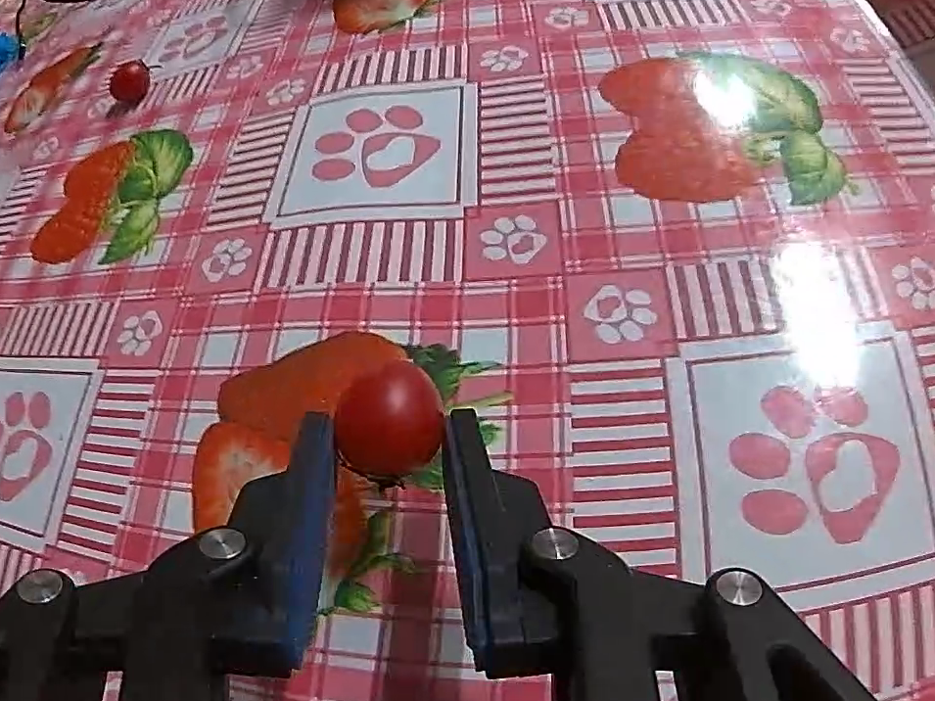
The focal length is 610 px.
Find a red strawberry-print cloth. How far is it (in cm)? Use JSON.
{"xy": [810, 397], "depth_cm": 12.4}
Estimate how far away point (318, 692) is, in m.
0.116
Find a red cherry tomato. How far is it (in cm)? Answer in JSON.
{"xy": [391, 414], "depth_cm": 11.1}
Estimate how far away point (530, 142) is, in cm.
20.0
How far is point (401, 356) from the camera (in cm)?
16.5
